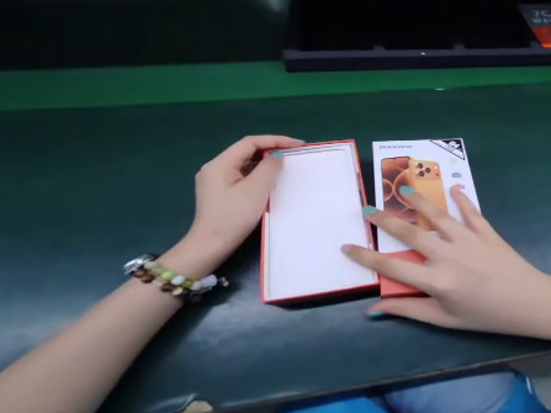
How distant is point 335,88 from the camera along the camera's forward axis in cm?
47.9

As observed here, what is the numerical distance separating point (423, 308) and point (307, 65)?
0.402m

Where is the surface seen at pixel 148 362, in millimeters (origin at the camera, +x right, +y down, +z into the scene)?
(-83, 148, 388)

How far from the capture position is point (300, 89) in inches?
19.29

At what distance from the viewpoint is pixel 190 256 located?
0.356 meters

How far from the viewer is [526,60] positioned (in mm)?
416

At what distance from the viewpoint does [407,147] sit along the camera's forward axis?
0.352 meters

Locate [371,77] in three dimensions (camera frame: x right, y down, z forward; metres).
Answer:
(0.113, -0.220, 0.471)

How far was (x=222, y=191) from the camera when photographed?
35.7 cm

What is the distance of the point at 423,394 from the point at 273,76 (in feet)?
1.686

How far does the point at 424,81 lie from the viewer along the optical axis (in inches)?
17.68

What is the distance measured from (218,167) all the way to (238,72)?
25.6 cm

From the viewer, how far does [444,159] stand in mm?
337

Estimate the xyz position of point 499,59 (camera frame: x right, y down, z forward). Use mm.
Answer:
(285, -257, 423)

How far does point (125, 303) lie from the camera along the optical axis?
1.150 feet
